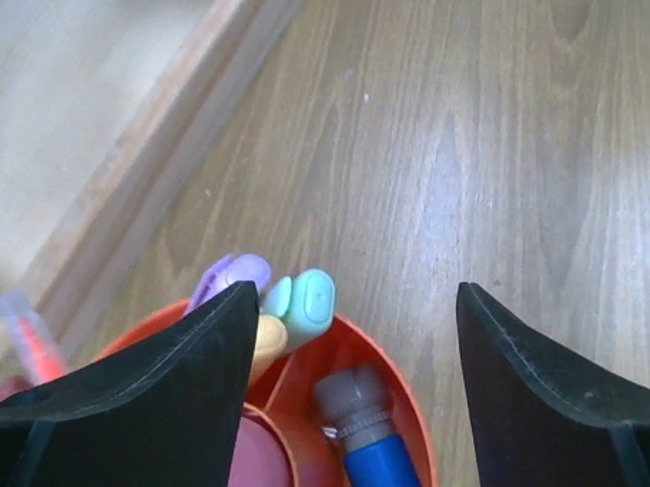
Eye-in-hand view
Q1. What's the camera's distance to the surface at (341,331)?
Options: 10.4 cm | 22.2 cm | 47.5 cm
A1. 22.2 cm

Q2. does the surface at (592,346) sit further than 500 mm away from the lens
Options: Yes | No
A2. No

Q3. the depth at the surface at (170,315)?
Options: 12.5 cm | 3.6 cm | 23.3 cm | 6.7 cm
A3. 23.3 cm

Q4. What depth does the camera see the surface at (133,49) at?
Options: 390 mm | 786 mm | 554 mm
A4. 390 mm

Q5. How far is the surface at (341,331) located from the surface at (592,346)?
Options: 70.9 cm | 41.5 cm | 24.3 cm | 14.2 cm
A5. 14.2 cm

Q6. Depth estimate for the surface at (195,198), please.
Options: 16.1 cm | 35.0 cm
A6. 35.0 cm

